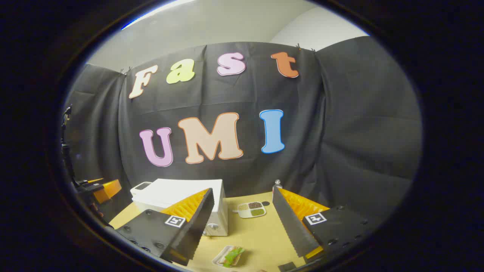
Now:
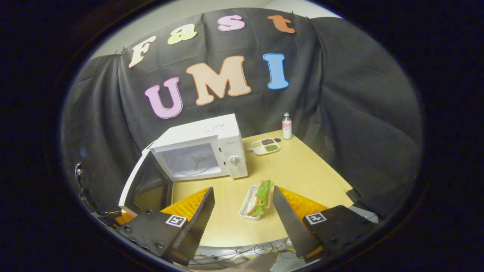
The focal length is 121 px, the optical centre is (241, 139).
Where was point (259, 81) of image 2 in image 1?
[253, 144]
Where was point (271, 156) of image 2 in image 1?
[255, 220]
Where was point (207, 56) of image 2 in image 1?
[200, 108]
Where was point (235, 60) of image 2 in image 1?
[229, 118]
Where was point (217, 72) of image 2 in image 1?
[209, 131]
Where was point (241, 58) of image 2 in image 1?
[236, 116]
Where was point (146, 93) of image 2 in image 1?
[140, 134]
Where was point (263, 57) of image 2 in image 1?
[259, 115]
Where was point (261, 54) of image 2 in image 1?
[258, 110]
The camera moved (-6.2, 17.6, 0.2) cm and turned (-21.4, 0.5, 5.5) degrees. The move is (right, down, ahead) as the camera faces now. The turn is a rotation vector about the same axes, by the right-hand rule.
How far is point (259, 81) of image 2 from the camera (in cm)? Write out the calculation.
Match in image 1: (253, 144)
Lens distortion: too large to triangulate
Depth by eye ≈ 69.4 cm
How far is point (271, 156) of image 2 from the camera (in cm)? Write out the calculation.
Match in image 1: (255, 220)
Lens distortion: too large to triangulate
Depth by eye ≈ 63.7 cm
